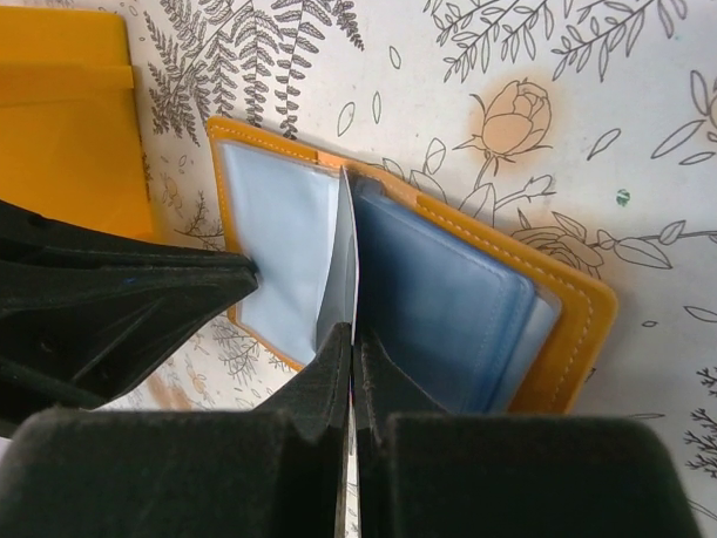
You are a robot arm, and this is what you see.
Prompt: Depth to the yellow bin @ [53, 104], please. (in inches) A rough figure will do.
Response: 8 in

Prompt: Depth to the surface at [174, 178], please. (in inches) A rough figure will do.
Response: 9 in

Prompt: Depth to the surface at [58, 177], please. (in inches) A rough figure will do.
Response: 8 in

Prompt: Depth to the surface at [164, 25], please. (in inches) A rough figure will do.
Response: 8 in

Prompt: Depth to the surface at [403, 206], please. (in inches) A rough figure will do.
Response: 5 in

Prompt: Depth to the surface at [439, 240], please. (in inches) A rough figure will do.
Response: 5 in

